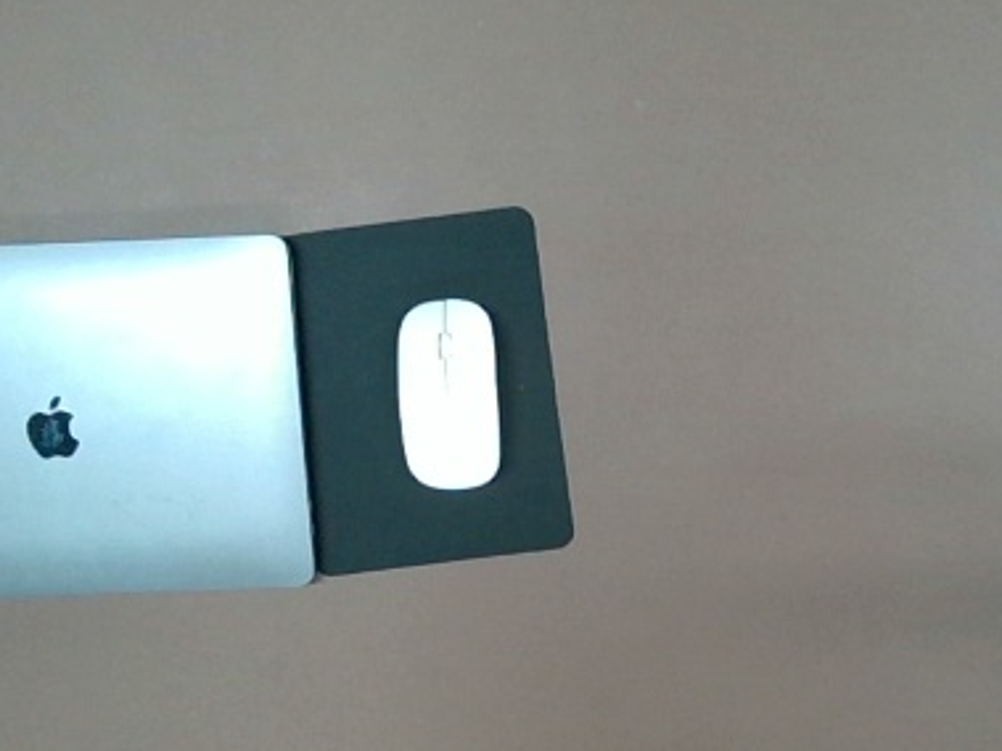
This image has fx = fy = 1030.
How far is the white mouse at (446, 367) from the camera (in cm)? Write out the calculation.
Actual size ≈ 11.4 cm
Opposite edges: (443, 299), (453, 489)
Apparent size = √((453 - 443)² + (489 - 299)²) = 190 px
Distance = focal length × actual size / apparent size = 1030 × 11.4 / 190 = 61.8 cm
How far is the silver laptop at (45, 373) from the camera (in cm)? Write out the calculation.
Actual size ≈ 20.8 cm
Opposite edges: (41, 246), (54, 592)
Apparent size = √((54 - 41)² + (592 - 246)²) = 346 px
Distance = focal length × actual size / apparent size = 1030 × 20.8 / 346 = 61.9 cm
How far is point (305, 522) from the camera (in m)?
0.62
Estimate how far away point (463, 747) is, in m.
0.66
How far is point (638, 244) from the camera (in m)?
0.61
